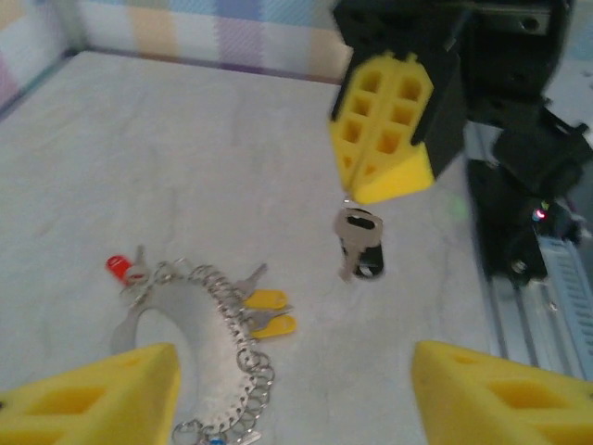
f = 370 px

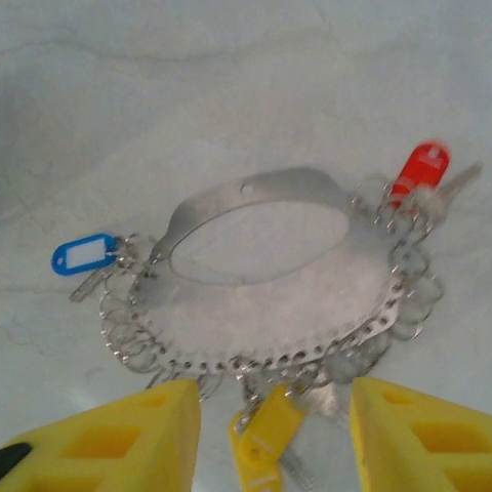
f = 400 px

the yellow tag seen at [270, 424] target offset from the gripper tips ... 0.000 m to the left, 0.106 m down, 0.082 m forward
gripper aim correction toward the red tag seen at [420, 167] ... 0.089 m to the right, 0.010 m up
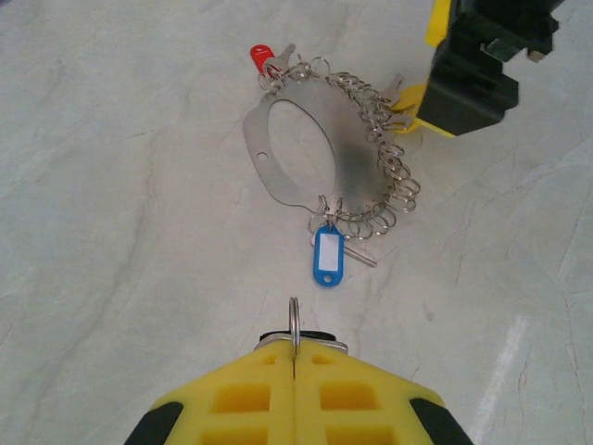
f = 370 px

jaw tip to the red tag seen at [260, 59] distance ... 0.347 m
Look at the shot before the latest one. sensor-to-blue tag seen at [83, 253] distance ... 0.267 m
